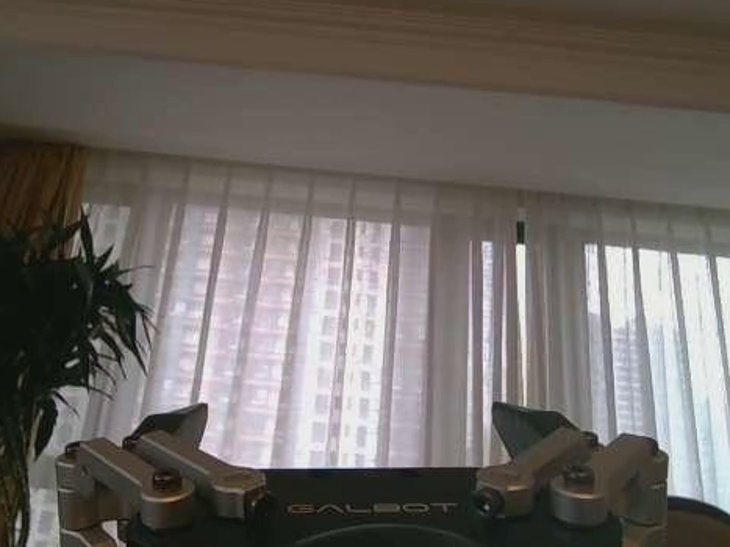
Input: Which of these two is further from the camera: the curtains seen at (349, 328), the plant seen at (3, 346)? Use a full sentence.
Output: Seen from the camera, of the curtains seen at (349, 328) and the plant seen at (3, 346) the further one is the curtains.
Input: The point at (679, 13) — depth? Use a full sentence.
Output: Seen from the camera, the point at (679, 13) lies at a depth of 1.92 m.
Input: Could you work out the distance between the curtains seen at (349, 328) and the plant seen at (3, 346)? Use a full sentence.
Output: The estimated distance from the plant seen at (3, 346) to the curtains seen at (349, 328) is 1.31 m.
